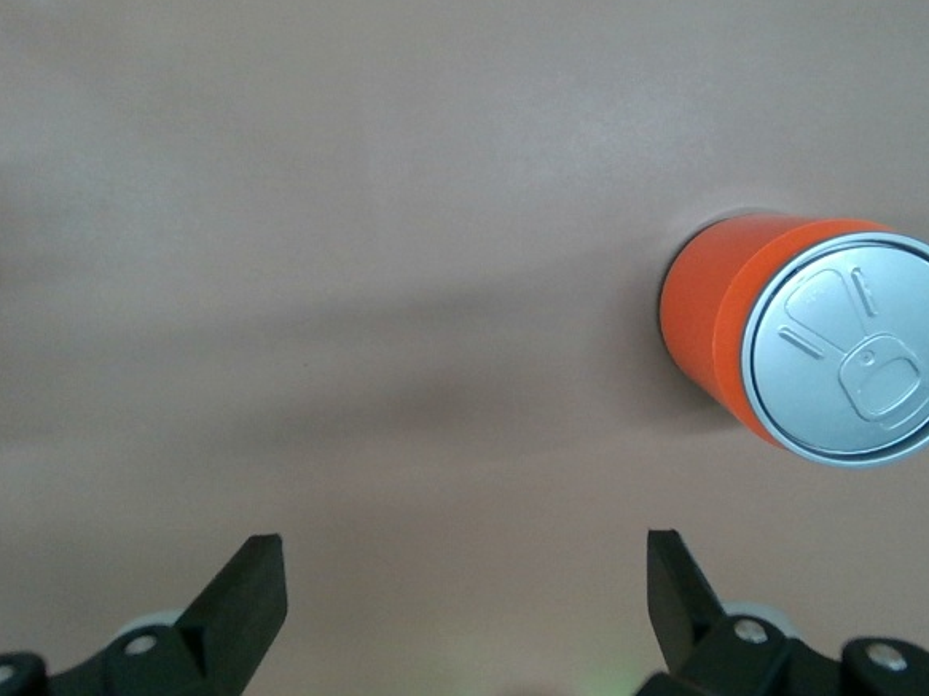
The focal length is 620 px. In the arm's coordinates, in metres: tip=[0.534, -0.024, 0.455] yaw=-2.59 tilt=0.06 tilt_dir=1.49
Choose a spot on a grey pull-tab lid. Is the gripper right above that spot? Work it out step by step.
Grey pull-tab lid: pixel (862, 354)
Going straight down, the gripper lands at: (508, 300)
Offset right in the picture: about 0.246 m
Offset up in the picture: about -0.010 m
Picture right, in the arm's axes = (cos(yaw), sin(yaw)) = (cos(-2.59), sin(-2.59)) = (-0.852, -0.524)
Picture up, in the arm's axes = (-sin(yaw), cos(yaw)) = (0.524, -0.852)
Move = offset right * picture right + offset up * picture up = 0.246 * (-0.852, -0.524) + (-0.010) * (0.524, -0.852) = (-0.215, -0.120) m
Target = tip + move = (0.534, -0.024) + (-0.215, -0.120) = (0.319, -0.144) m
Distance to move = sqrt((-0.215)^2 + (-0.120)^2) = 0.246 m
Lined up (within 0.02 m)? 0.246 >= 0.02, so no
